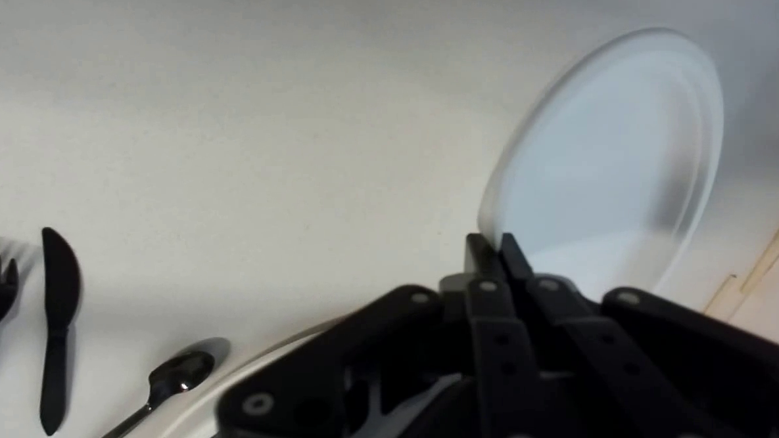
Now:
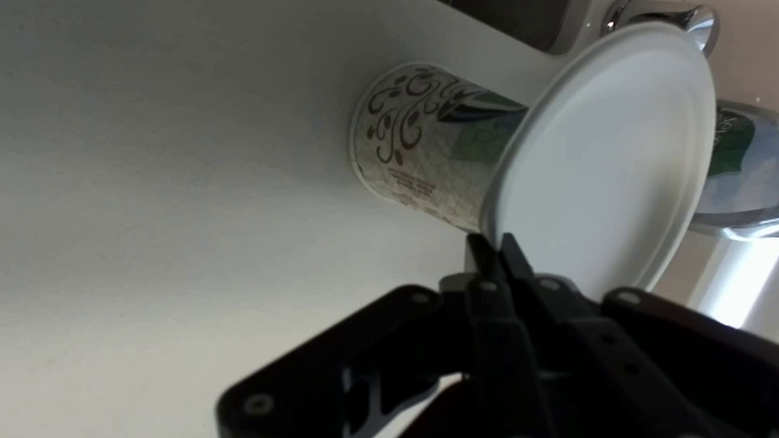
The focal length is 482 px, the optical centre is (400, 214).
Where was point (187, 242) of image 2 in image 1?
[445, 12]
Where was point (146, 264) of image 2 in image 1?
[404, 35]
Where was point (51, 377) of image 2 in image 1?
[312, 153]
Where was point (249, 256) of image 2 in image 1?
[506, 38]
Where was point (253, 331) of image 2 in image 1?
[496, 135]
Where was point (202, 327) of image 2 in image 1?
[447, 122]
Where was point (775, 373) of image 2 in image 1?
on the gripper
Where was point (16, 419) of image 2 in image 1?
[283, 191]
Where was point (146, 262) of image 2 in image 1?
[404, 32]
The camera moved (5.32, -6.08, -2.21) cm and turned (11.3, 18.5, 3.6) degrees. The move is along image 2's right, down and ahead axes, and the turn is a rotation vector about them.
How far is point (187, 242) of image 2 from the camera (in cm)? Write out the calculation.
Same point in image 1: (445, 12)
Lens distortion: small
Without the rotation = (445, 12) rotated by (-11.3, -18.5, -3.6) degrees = (279, 116)
Disparity in y = 116 - 242 = -126 px
Pixels from centre = 116 - 214 = -98 px
Depth = (focal length * move down - pixels from centre * move ahead) / disparity = (482 * (-6.08) - (-98) * (-2.21)) / (-126) = (-2930.56 - 216.58) / (-126) = -3147.14 / (-126) = 25.0 cm
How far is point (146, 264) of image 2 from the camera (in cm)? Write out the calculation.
Same point in image 1: (404, 35)
Lens distortion: small
Without the rotation = (404, 35) rotated by (-11.3, -18.5, -3.6) degrees = (238, 136)
Disparity in y = 136 - 264 = -128 px
Pixels from centre = 136 - 214 = -78 px
Depth = (focal length * move down - pixels from centre * move ahead) / disparity = (482 * (-6.08) - (-78) * (-2.21)) / (-128) = (-2930.56 - 172.38) / (-128) = -3102.94 / (-128) = 24.2 cm
